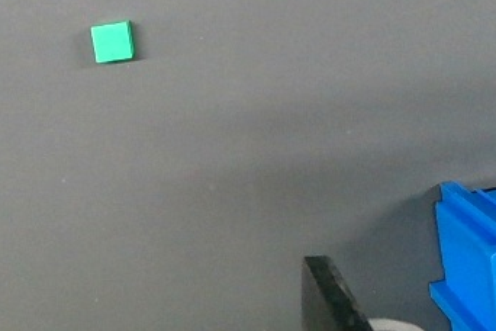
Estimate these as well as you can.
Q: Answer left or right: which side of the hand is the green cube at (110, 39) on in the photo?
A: left
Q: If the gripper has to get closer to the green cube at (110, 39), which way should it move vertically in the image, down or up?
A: up
